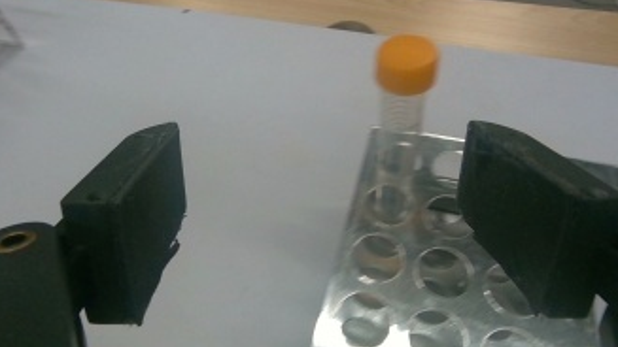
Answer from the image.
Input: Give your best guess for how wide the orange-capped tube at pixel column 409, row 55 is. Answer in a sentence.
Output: The breadth of the orange-capped tube at pixel column 409, row 55 is about 1.8 cm.
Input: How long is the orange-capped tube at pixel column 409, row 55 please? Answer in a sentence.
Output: Along its longest axis, the orange-capped tube at pixel column 409, row 55 measures 3.7 cm.
